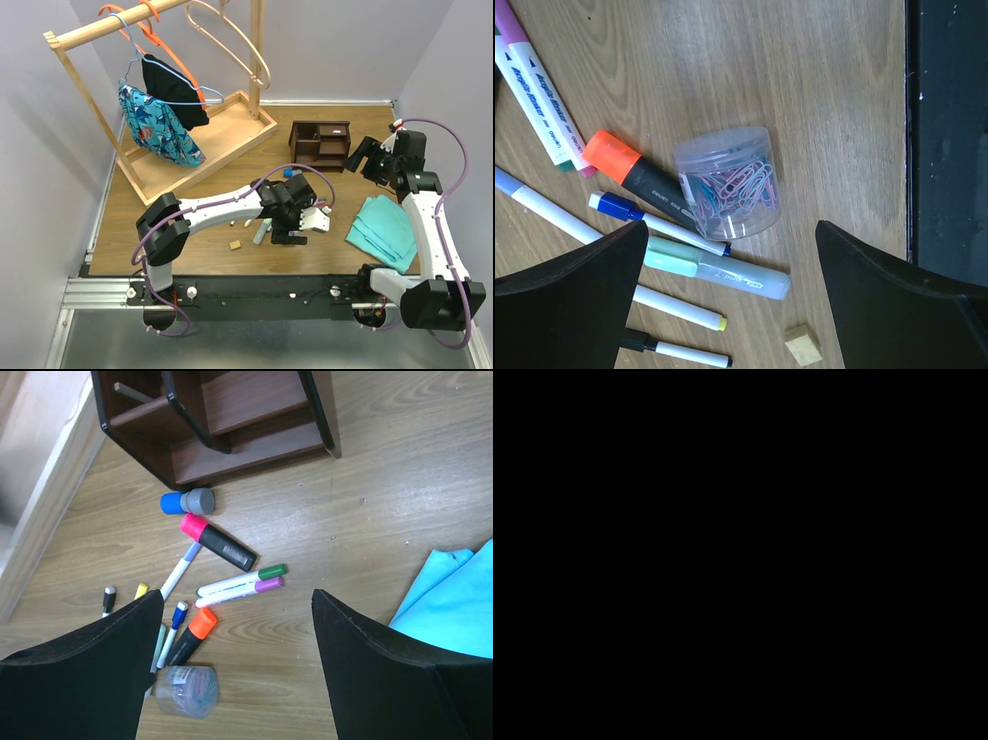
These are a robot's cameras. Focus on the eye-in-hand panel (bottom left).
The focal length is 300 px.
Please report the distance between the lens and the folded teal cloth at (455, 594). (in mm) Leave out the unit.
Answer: 254
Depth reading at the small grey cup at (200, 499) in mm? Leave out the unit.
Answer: 350
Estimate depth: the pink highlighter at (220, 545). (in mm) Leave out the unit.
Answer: 361
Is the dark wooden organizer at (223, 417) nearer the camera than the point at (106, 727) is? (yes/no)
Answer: no
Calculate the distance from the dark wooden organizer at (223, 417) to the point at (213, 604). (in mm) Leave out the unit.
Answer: 219
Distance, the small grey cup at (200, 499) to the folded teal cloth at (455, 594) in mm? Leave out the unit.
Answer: 268
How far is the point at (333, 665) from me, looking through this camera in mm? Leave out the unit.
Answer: 111
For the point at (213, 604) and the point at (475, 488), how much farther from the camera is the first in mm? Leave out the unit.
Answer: 120
